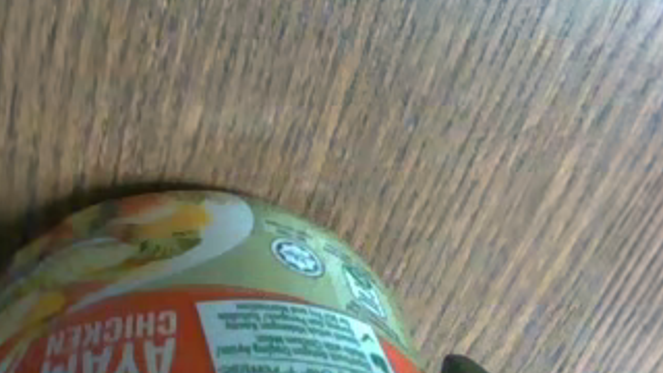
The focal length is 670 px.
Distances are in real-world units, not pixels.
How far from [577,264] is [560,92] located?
31 millimetres

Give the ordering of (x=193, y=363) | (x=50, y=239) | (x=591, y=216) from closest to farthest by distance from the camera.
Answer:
(x=193, y=363), (x=50, y=239), (x=591, y=216)

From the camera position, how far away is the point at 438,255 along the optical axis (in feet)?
0.36

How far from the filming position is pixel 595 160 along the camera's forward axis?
105mm

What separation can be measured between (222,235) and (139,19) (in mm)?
29

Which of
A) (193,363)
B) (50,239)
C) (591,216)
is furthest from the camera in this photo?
(591,216)

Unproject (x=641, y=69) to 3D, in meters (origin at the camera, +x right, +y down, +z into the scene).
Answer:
(0.041, -0.016, 0.099)

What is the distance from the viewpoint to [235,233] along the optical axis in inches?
3.31

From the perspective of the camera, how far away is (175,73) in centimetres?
8.5

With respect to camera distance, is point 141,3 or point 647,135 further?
point 647,135

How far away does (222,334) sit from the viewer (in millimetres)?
69

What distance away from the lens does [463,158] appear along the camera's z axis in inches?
3.97

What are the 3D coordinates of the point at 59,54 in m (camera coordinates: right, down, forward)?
(-0.035, -0.017, 0.081)

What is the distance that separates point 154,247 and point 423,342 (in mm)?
55

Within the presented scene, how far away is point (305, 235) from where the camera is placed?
0.09 meters

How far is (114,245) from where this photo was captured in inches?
3.16

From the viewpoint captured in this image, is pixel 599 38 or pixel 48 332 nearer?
pixel 48 332

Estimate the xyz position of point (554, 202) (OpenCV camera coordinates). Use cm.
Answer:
(3.2, 0.2, 10.8)

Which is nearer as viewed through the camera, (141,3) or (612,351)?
(141,3)

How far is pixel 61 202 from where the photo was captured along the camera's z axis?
0.09m

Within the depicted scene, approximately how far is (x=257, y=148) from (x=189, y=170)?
0.01 m
